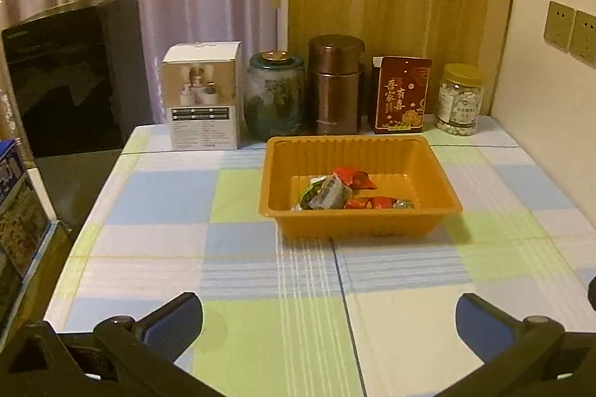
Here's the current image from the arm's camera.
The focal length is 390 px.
The true width of the orange plastic tray is 27 cm.
The camera sees the orange plastic tray at a depth of 68 cm.
The distance separating the white box near 199,74 and the orange plastic tray near 402,164 is roughly 39 cm.
Relative to the camera, the brown canister sits at a depth of 71 cm.
